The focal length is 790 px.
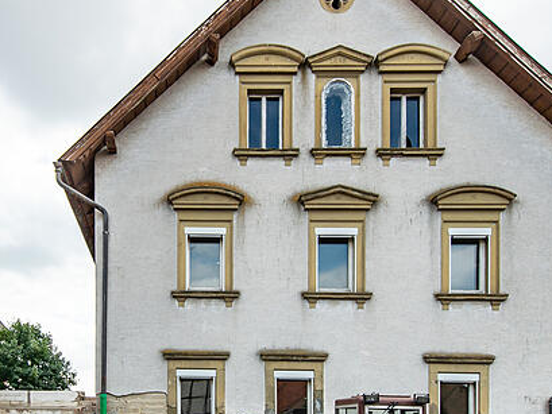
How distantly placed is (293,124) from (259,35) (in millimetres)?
1820

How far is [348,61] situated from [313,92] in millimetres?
871

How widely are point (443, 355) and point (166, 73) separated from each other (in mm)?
7010

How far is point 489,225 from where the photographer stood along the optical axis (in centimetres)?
1426

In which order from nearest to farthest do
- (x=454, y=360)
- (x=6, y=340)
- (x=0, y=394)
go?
(x=454, y=360), (x=0, y=394), (x=6, y=340)

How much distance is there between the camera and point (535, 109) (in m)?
14.5

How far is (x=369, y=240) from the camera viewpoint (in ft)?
46.9

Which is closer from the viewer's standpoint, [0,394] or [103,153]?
[103,153]

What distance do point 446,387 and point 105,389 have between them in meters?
6.05

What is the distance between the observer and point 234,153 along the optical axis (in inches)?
570

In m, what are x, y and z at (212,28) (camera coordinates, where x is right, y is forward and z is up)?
(-1.13, 13.99, 3.18)

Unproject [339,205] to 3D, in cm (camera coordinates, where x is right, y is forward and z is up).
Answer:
(116, 1430, 3)

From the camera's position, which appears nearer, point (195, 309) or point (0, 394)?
point (195, 309)

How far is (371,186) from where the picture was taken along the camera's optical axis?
47.4ft

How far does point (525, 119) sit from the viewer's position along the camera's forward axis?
1454 cm

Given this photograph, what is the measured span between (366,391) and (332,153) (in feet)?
14.2

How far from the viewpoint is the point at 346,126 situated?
14725 mm

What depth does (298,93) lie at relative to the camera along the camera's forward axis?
48.1 feet

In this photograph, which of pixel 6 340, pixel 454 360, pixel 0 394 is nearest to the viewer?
pixel 454 360

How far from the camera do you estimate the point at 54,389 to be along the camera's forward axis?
41.8 meters

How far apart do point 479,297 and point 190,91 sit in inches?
255

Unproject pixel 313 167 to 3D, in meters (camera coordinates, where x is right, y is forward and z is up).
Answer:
(0.70, 14.49, 0.73)
